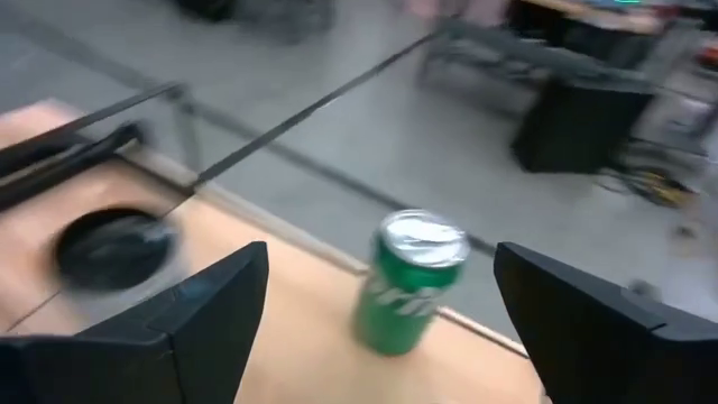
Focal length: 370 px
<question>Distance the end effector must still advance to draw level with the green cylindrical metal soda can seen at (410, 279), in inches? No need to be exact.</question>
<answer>4 in</answer>
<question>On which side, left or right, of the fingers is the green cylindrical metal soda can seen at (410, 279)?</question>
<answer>right</answer>
